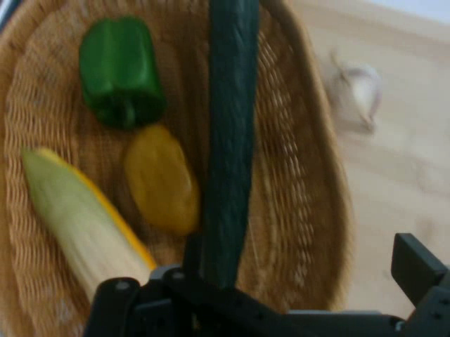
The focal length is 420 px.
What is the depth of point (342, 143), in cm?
37.7
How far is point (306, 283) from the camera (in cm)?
31.1
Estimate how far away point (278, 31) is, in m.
0.345
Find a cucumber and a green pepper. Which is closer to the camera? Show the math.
Cucumber: at (233, 17), depth ≈ 29.4 cm
Green pepper: at (122, 90), depth ≈ 33.5 cm
Comparison: 29.4 < 33.5
Closer: cucumber
